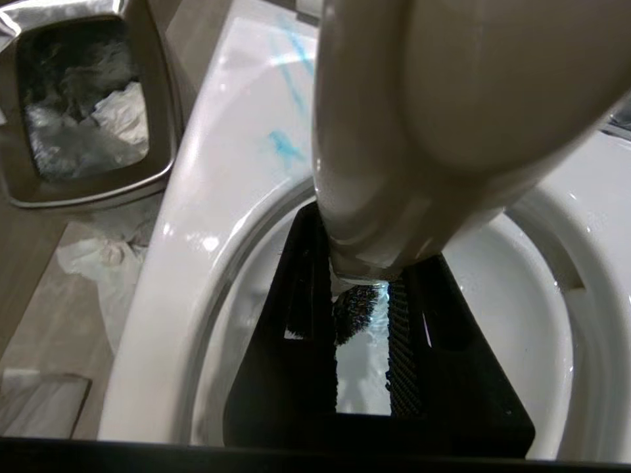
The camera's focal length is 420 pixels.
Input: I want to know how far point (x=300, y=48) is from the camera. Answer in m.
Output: approx. 0.285 meters
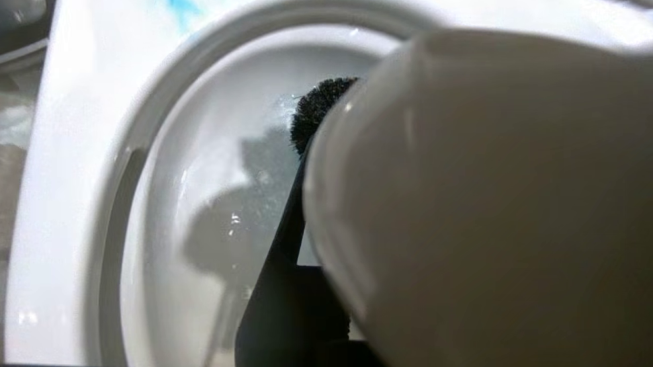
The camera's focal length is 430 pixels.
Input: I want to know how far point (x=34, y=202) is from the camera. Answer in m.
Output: approx. 0.245 meters
